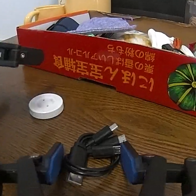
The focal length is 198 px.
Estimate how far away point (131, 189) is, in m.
0.14
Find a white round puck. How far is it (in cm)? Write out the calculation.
Position in the image: (46, 106)
Edge pixels: (29, 108), (63, 103)
Apparent size = √((63 − 29)² + (108 − 103)²) = 34 px
True size ≈ 4.0 cm
Distance from the camera = focal length × true size ÷ apparent size = 198 × 4.0 ÷ 34 = 23.3 cm
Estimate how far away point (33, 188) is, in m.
0.07
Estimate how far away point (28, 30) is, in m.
0.29
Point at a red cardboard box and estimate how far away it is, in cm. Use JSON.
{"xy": [118, 65], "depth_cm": 23.8}
